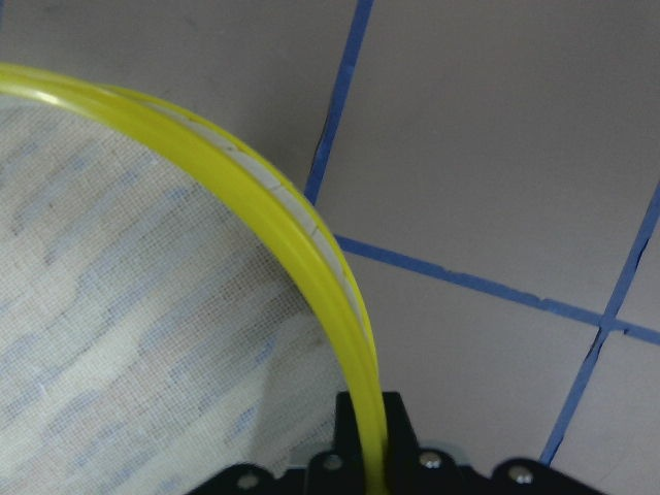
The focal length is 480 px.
Measured from the camera, the farther of the spot at pixel (x=420, y=303) and the spot at pixel (x=42, y=340) is the spot at pixel (x=420, y=303).
Relative to the spot at pixel (x=1, y=277), the spot at pixel (x=236, y=126) is further back by 16.9 centimetres.
Seen from the camera, the spot at pixel (x=141, y=465) lies at a depth of 17.3 centimetres.
In this image, the depth of the spot at pixel (x=83, y=37) is roughly 32.2 centimetres.
